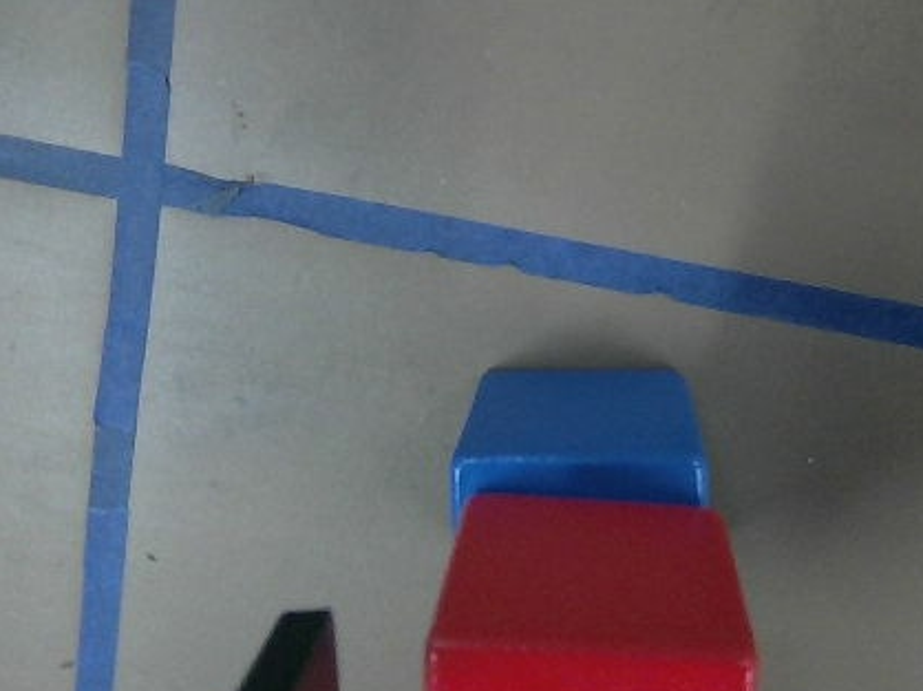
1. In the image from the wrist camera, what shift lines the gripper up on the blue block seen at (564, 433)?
1.2 cm to the left and 1.7 cm up.
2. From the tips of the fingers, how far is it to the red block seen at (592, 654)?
1.2 cm.
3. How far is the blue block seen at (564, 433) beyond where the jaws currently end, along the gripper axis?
4.9 cm.
